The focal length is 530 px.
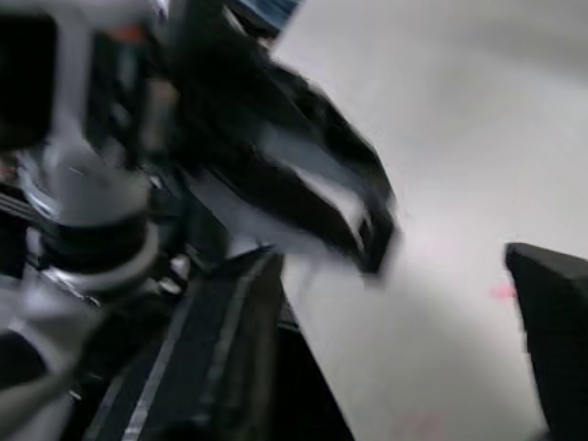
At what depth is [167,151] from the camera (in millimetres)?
158

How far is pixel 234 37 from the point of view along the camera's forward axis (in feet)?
0.528

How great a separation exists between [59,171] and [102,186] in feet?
0.076

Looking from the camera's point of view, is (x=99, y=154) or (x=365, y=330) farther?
(x=365, y=330)

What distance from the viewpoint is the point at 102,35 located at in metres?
0.153

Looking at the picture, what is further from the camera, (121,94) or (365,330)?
(365,330)

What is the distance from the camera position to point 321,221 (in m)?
0.153

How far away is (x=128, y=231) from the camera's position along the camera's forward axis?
311mm

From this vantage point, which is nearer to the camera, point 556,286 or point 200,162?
point 556,286

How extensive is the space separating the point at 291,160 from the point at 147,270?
21.6cm

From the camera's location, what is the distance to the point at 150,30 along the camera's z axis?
0.501 ft

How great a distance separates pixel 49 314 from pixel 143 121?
0.911 ft

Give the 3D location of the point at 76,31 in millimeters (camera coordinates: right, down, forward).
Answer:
(-60, -53, 153)

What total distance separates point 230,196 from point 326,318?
224mm

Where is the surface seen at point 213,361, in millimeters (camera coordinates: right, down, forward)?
(-10, 17, 66)

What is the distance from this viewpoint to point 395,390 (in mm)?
293

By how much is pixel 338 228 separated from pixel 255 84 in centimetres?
4.7

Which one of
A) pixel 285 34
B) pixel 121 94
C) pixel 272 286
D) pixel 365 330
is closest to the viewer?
pixel 272 286

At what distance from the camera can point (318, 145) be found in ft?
0.485

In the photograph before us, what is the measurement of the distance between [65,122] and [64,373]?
0.898 feet

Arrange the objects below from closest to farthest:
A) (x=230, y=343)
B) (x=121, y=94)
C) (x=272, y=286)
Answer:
(x=230, y=343) → (x=272, y=286) → (x=121, y=94)

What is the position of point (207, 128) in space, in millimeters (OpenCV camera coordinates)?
(-25, -27, 157)

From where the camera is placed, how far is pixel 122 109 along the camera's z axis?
6.12 inches
